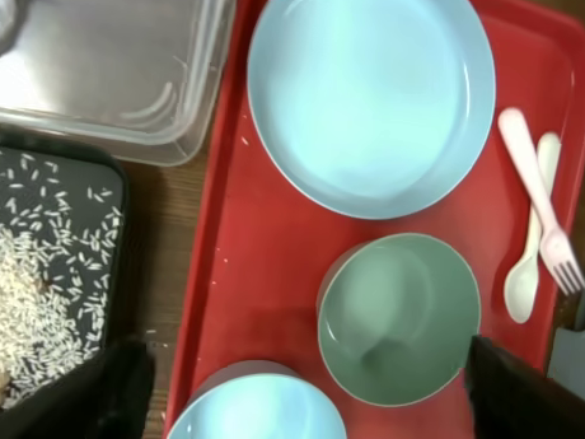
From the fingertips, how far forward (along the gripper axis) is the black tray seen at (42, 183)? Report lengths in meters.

approx. 0.165 m

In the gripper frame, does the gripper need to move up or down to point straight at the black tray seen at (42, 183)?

down

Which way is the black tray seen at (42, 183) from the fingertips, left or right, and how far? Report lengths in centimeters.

left 16.7 cm

